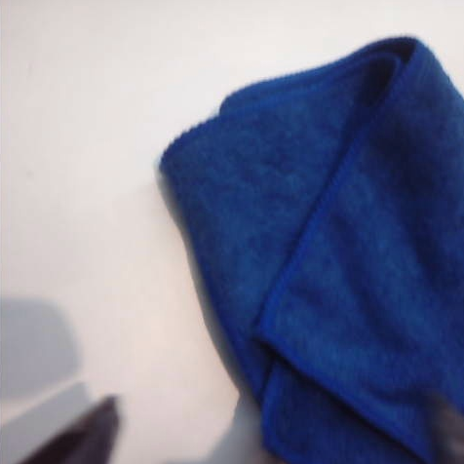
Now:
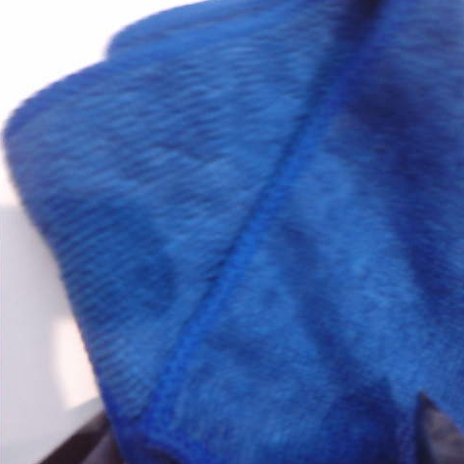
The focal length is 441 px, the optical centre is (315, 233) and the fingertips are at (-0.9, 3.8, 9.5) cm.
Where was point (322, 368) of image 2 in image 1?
[361, 313]
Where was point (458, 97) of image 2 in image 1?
[440, 138]
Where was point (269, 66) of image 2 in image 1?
[317, 119]
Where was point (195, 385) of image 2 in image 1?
[284, 313]
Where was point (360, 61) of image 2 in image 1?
[378, 114]
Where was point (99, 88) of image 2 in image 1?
[229, 127]
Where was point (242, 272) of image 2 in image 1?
[309, 245]
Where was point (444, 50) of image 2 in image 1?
[430, 108]
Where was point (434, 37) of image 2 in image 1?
[424, 100]
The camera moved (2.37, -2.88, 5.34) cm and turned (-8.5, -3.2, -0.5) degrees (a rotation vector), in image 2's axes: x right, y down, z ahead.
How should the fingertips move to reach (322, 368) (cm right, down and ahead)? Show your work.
Same point in image 1: (361, 313)
Lens distortion: small
Corrected for the turn = (361, 313) rotated by (8.5, 3.2, 0.5) degrees = (385, 248)
Parallax in y = 248 - 368 = -120 px
Pixels from centre = 248 - 233 = 15 px
Depth = (focal length * move down - pixels from centre * move ahead) / parallax = (441 * (-2.88) - 15 * 5.34) / (-120) = (-1270.08 - 80.1) / (-120) = -1350.18 / (-120) = 11.3 cm
Right of the camera = (x - centre x) * depth / focal length = (322 - 315) * 11.3 / 441 = 0.2 cm
Down from the camera = (y - centre y) * depth / focal length = (368 - 233) * 11.3 / 441 = 3.5 cm
From the fingertips = (right, down, depth) - fingertips = (0.2, 3.5, 11.3) - (-0.9, 3.8, 9.5) = (1.1, -0.3, 1.8) cm
Between the fingers? no
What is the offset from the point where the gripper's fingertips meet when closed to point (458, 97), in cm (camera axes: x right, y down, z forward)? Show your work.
Same point in image 1: (440, 138)
Lens distortion: small
Corrected for the turn = (440, 138) rotated by (8.5, 3.2, 0.5) degrees = (475, 66)
Parallax in y = 66 - 97 = -31 px
Pixels from centre = 66 - 233 = -167 px
Depth = (focal length * move down - pixels from centre * move ahead) / parallax = (441 * (-2.88) - (-167) * 5.34) / (-31) = (-1270.08 - (-891.78)) / (-31) = -378.3 / (-31) = 12.2 cm
Right of the camera = (x - centre x) * depth / focal length = (458 - 315) * 12.2 / 441 = 4.0 cm
Down from the camera = (y - centre y) * depth / focal length = (97 - 233) * 12.2 / 441 = -3.8 cm
From the fingertips = (right, down, depth) - fingertips = (4.0, -3.8, 12.2) - (-0.9, 3.8, 9.5) = (4.9, -7.6, 2.7) cm
Between the fingers? no
